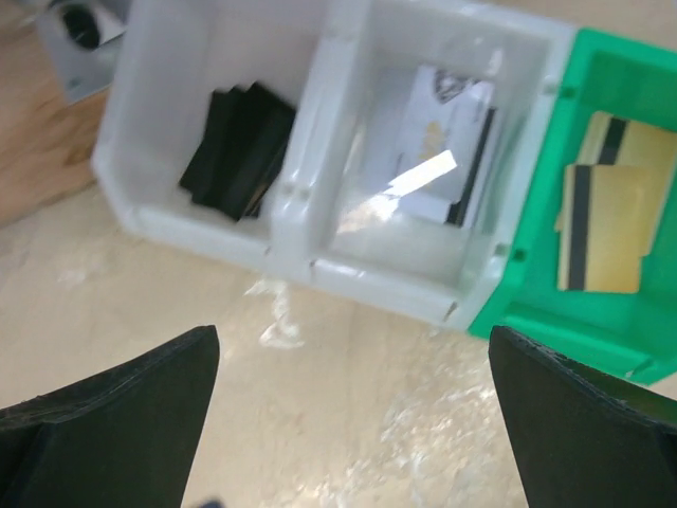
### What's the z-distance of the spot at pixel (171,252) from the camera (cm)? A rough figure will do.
36

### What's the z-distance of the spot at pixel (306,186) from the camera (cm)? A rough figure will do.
25

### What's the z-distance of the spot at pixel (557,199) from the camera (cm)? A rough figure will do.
31

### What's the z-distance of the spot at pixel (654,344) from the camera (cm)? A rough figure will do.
27

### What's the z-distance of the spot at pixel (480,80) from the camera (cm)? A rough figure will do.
31

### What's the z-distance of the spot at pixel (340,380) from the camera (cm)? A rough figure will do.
34

